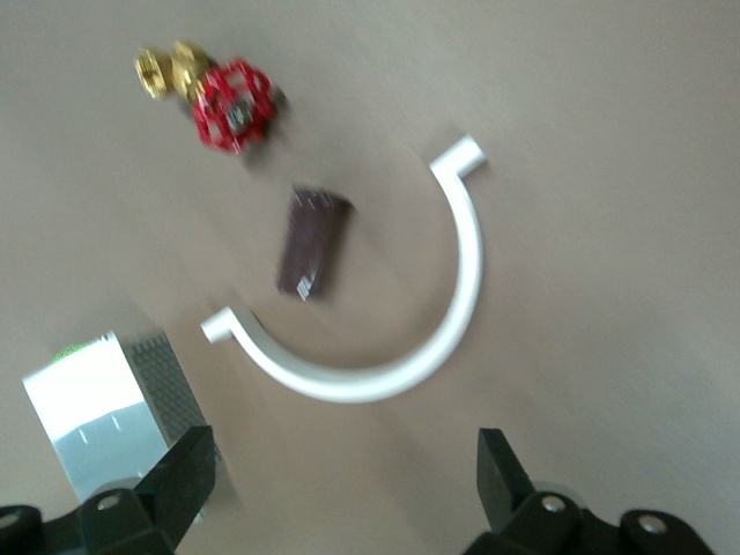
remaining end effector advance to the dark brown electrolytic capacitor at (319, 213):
10 cm
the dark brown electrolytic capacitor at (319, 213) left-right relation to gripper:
left
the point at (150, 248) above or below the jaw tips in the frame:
above
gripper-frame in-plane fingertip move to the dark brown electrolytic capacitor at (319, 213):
left 2 cm and up 9 cm
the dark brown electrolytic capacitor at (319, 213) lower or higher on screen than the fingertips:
higher
